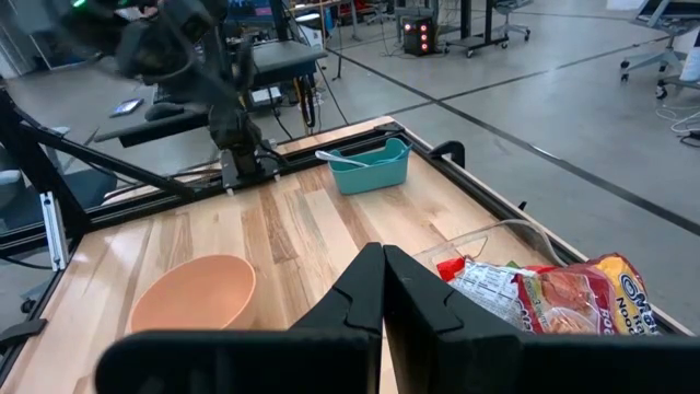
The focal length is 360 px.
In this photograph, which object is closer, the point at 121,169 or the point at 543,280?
the point at 543,280

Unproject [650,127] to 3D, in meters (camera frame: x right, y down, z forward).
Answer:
(2.106, -0.499, 2.472)

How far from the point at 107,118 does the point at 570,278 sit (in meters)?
1.392

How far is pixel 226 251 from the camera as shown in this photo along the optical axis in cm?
61.3

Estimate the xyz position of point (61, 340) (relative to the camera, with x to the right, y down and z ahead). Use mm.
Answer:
(-409, 202, 498)

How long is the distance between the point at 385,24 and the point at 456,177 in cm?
660.1

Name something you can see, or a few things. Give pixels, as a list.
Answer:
- teal bin (374, 164)

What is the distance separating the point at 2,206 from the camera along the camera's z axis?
1.400 meters

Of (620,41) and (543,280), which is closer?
(543,280)

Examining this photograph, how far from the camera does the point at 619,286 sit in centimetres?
28.7

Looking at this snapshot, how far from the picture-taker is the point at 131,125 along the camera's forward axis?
3.584ft

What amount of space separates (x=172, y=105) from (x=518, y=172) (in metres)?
1.990

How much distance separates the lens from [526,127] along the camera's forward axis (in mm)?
2746

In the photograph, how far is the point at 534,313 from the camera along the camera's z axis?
0.904 ft

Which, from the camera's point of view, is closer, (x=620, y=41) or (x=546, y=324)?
(x=546, y=324)

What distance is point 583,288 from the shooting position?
280 mm

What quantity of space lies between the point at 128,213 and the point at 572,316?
79.9cm

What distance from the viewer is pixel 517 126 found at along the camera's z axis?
2785mm
